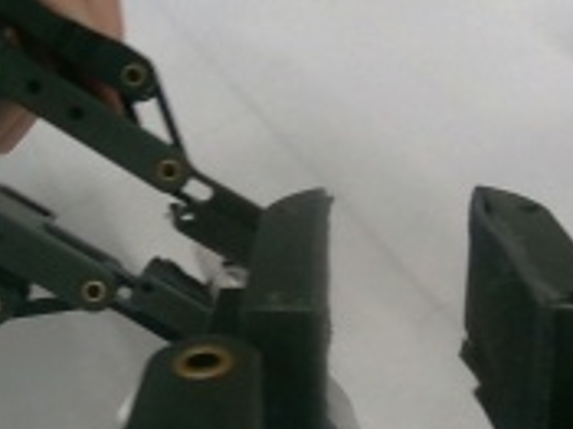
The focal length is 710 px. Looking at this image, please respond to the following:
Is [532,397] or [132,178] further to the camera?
[132,178]

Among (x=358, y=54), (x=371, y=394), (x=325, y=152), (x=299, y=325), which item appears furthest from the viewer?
(x=358, y=54)

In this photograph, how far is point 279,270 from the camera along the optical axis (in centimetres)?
8.3

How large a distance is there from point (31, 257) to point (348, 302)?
0.116 meters

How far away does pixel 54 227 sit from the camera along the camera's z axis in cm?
16.2

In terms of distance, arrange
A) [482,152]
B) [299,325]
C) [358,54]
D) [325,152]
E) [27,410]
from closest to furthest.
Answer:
[299,325] → [27,410] → [482,152] → [325,152] → [358,54]

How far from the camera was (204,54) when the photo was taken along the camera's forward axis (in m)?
0.361

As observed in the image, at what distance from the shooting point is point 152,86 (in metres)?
0.160

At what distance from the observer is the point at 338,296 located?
9.64 inches

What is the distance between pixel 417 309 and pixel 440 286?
0.038 ft

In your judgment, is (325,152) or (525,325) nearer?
(525,325)

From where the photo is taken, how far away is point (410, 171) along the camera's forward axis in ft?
0.902

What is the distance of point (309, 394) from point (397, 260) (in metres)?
0.178

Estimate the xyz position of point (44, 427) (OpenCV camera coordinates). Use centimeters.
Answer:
(-7.9, 7.0, 24.1)

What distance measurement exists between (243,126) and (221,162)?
22mm

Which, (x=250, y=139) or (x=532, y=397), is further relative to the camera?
(x=250, y=139)

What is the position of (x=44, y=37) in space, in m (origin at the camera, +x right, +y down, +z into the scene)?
(-0.051, -0.038, 0.155)

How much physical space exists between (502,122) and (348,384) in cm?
12.6

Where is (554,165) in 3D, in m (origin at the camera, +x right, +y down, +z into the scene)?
(0.101, -0.018, 0.259)

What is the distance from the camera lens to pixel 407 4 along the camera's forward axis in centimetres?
34.9

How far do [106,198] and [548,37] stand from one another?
0.205 metres

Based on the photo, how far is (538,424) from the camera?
7.6cm

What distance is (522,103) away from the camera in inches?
11.22
